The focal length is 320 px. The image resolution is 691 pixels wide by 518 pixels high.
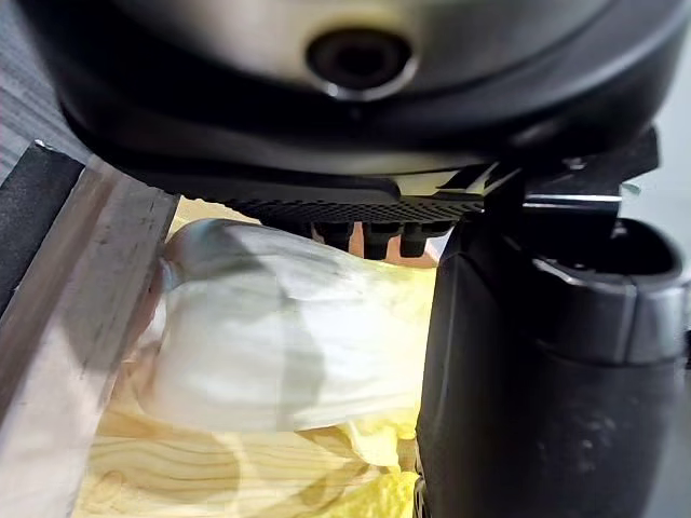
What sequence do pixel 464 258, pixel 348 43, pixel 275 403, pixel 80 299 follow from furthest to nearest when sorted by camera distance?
pixel 275 403, pixel 80 299, pixel 464 258, pixel 348 43

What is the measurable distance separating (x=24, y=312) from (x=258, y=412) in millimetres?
70

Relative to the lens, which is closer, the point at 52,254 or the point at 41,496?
the point at 41,496

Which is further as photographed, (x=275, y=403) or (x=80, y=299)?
(x=275, y=403)

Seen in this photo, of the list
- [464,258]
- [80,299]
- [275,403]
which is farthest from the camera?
[275,403]

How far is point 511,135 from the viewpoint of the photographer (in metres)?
0.044

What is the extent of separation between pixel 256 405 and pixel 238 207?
67 millimetres

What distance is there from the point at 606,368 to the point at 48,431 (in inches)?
4.31

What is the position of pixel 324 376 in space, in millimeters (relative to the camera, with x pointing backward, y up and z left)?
(-118, -36, 13)

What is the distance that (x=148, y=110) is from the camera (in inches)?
1.78

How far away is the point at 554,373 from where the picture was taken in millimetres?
43

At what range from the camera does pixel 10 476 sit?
0.066 metres

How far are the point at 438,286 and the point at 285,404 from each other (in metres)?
0.072

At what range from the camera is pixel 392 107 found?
0.139ft

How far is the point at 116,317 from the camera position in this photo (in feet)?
0.296

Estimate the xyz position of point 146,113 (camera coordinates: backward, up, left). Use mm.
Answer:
(-46, 23, 30)

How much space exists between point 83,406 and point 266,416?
5.1 centimetres

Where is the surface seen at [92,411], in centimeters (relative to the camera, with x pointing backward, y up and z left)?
(-8.0, -3.3, 6.6)

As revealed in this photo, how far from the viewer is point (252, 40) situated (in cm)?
3.7

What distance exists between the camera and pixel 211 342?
0.097 metres

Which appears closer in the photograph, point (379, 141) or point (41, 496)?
point (379, 141)

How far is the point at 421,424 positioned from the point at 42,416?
3.50 inches

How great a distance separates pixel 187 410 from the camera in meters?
0.102
